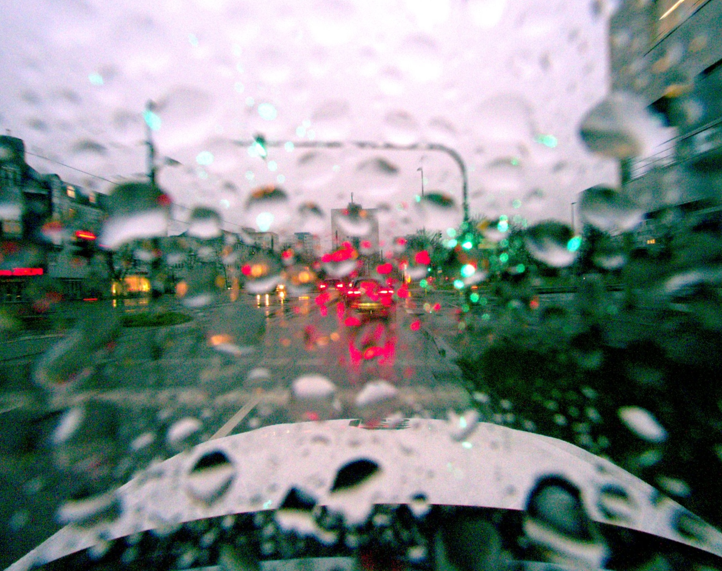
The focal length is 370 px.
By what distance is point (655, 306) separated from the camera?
40.7ft

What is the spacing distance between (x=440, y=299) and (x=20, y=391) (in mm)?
9122

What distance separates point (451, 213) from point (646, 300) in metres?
11.2

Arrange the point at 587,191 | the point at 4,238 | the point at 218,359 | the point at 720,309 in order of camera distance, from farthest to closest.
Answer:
the point at 4,238 > the point at 720,309 > the point at 218,359 > the point at 587,191

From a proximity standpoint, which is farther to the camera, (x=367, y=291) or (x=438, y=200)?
(x=367, y=291)

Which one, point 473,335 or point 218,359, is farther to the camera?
point 473,335

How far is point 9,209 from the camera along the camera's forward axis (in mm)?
44733

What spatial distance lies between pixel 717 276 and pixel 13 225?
62.0 metres

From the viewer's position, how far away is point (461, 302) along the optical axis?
10.8 meters

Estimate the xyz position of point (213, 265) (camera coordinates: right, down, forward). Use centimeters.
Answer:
(-2632, -353, 6747)

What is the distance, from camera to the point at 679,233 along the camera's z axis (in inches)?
439

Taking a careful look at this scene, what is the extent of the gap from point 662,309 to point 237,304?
42240 millimetres

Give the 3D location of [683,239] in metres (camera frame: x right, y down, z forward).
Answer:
(10.05, -1.42, 11.18)

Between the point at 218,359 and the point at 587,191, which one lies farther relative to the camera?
the point at 218,359

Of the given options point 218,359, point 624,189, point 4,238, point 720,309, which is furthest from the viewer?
point 4,238

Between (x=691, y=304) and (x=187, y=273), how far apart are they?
79291 mm

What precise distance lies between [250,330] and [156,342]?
32355mm

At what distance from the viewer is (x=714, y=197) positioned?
10.2 meters

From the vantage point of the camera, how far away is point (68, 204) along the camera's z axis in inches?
2116

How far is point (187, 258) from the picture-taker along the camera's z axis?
7631cm

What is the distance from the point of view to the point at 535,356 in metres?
5.86

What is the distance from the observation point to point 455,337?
1062 centimetres

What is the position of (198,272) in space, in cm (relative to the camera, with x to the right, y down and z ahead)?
(-3387, -281, 7918)
